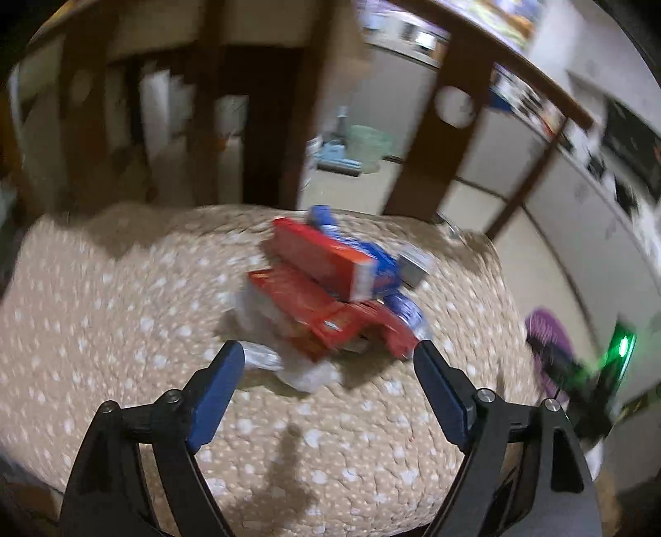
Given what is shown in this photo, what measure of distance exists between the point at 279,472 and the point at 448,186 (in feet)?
1.304

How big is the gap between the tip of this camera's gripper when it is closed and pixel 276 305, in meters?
0.066

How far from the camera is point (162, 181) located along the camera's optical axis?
968 mm

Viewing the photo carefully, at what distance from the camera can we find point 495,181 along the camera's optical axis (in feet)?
5.482

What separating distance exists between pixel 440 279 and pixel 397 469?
0.265 m

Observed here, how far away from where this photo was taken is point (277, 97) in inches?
8.64

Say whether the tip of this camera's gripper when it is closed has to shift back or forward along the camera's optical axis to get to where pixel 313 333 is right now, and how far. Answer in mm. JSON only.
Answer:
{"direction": "forward", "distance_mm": 37}

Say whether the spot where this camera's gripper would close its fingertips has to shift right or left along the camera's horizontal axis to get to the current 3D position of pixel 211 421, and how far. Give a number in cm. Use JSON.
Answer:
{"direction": "left", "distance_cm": 4.1}

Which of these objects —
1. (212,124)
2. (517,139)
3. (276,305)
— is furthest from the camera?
(517,139)

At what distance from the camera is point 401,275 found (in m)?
0.327

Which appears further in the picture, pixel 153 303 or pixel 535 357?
pixel 535 357

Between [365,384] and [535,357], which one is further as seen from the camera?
[535,357]

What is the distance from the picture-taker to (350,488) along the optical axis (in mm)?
161

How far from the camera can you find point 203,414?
6.7cm

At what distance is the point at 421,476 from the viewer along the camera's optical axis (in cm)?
17.5

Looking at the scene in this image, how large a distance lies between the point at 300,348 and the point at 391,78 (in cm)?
151.5

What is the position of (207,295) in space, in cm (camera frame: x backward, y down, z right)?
(-25.2, 2.3, -13.2)

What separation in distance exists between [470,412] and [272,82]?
30.9 centimetres

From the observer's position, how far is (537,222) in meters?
1.721

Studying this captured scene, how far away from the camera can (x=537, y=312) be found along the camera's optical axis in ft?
1.318

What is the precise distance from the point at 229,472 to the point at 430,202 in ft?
1.339

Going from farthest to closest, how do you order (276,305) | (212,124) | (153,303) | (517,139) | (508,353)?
(517,139) > (508,353) > (153,303) > (212,124) > (276,305)

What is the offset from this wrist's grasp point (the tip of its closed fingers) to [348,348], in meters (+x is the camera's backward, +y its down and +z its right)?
(-0.094, 0.033, 0.017)

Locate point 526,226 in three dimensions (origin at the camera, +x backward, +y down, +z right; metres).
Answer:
(-1.677, -0.415, 1.702)

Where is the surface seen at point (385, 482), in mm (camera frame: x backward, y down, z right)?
(-169, 188, 50)

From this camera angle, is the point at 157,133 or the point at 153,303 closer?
the point at 153,303

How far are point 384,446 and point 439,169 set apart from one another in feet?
1.110
